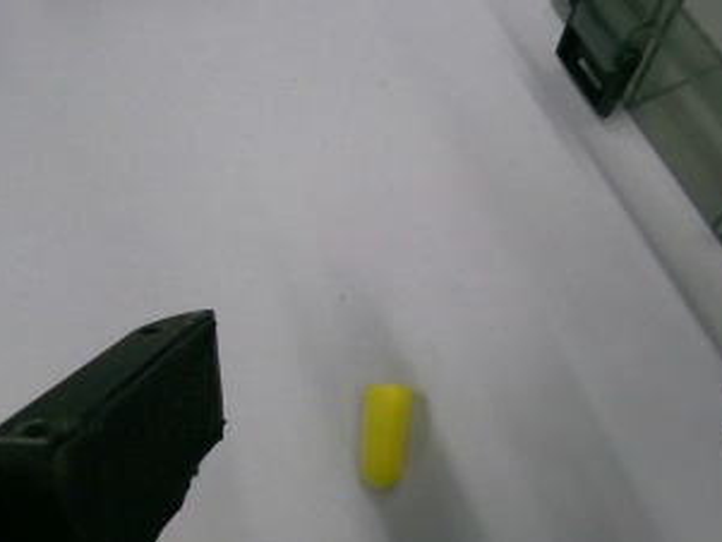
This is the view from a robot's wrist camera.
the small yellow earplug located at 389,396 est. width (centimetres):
1.1
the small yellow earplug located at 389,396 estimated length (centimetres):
2.4
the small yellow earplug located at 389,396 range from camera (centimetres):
12.7
